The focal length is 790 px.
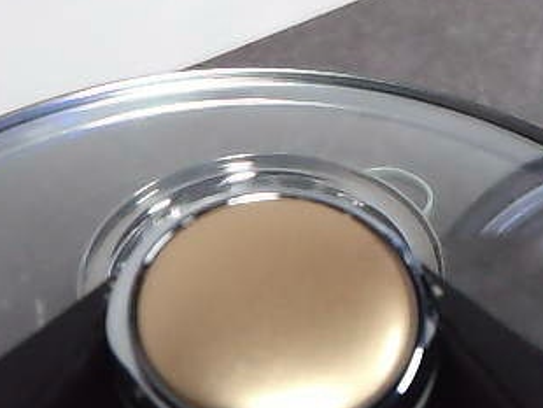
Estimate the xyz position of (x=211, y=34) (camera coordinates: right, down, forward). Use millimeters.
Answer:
(-76, -213, 979)

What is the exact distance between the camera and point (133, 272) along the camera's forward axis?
0.335 feet

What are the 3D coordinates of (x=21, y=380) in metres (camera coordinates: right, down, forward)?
(-0.029, 0.020, 0.095)

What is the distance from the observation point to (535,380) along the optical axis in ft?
0.309

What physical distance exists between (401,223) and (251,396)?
0.278 feet

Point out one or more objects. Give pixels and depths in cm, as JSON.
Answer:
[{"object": "lid", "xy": [277, 316], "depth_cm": 9.5}]

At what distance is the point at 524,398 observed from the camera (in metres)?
0.090

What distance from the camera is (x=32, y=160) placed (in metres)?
0.180

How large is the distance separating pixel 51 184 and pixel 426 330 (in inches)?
4.20

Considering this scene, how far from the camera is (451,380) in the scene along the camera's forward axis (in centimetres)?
10.5

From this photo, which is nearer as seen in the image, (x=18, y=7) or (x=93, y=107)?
(x=93, y=107)

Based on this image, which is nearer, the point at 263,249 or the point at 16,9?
the point at 263,249

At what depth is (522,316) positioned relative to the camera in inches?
6.56

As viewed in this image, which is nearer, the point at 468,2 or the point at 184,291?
the point at 184,291

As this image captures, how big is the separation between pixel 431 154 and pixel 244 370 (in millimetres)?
103

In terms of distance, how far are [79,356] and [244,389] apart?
2.5 cm

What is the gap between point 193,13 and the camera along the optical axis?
3.104 feet

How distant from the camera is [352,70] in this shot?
95.5 cm
